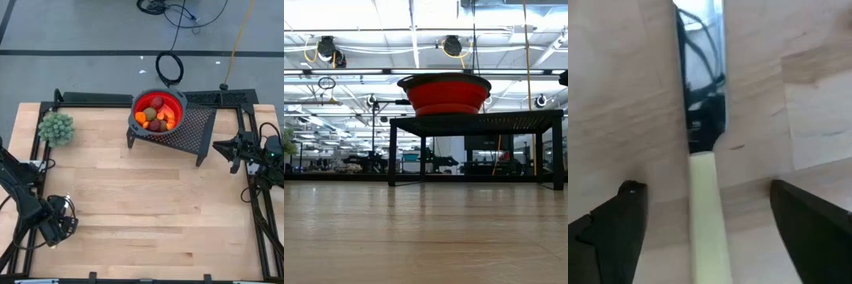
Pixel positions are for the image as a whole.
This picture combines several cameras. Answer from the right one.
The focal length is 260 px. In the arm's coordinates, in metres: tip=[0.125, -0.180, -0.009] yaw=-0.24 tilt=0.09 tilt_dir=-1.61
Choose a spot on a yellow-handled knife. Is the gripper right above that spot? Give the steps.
Yellow-handled knife: at (705, 213)
Going straight down, the gripper lands at: (707, 188)
Gap right in the image ≈ 0.000 m
Gap up in the image ≈ -0.011 m
Image right, in the arm's axes = (cos(yaw), sin(yaw)) = (cos(-0.24), sin(-0.24)) = (0.971, -0.238)
Image up, in the arm's axes = (-sin(yaw), cos(yaw)) = (0.238, 0.971)
Move = gap right × image right + gap up × image up = 0.000 × (0.971, -0.238) + (-0.011) × (0.238, 0.971) = (-0.003, -0.011) m
Target = tip + move = (0.125, -0.180) + (-0.003, -0.011) = (0.122, -0.191) m
Length of the move = √((-0.003)² + (-0.011)²) = 0.011 m
Lined up (within 0.02 m)? 0.011 < 0.02, so yes
